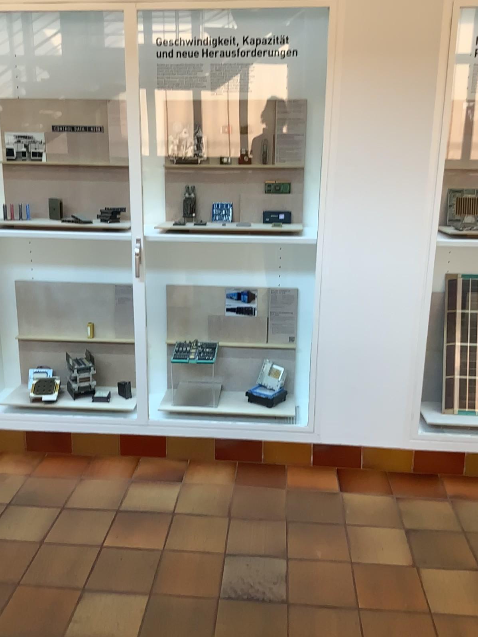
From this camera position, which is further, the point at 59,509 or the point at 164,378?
the point at 164,378

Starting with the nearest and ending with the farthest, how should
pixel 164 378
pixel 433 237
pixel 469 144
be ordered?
1. pixel 433 237
2. pixel 469 144
3. pixel 164 378

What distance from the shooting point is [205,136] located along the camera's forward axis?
10.4 feet

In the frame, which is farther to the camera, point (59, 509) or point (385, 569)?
point (59, 509)

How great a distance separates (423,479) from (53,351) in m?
2.06

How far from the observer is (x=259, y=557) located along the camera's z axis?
8.30ft

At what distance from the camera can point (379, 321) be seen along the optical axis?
9.87 feet

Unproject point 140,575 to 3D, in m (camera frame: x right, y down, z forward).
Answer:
(-0.37, 0.97, 2.41)

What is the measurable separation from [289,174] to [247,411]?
1238 millimetres

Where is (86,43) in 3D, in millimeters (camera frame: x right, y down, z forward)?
(-753, -1357, 3090)

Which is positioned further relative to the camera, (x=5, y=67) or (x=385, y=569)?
(x=5, y=67)

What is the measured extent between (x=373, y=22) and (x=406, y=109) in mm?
381

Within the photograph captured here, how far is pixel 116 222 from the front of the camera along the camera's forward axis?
3170 mm

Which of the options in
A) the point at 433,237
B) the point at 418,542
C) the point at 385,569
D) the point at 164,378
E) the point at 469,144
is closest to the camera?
the point at 385,569

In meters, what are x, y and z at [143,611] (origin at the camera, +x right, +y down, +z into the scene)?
(-0.33, 1.02, 2.23)

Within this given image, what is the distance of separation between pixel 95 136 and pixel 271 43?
99cm

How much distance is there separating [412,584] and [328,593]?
1.06 ft

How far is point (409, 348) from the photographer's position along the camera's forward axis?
9.92 feet

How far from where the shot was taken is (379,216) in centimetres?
287

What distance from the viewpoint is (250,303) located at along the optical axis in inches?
134

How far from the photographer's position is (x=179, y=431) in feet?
10.6

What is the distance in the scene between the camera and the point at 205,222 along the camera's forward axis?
124 inches

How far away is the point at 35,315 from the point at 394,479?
207cm
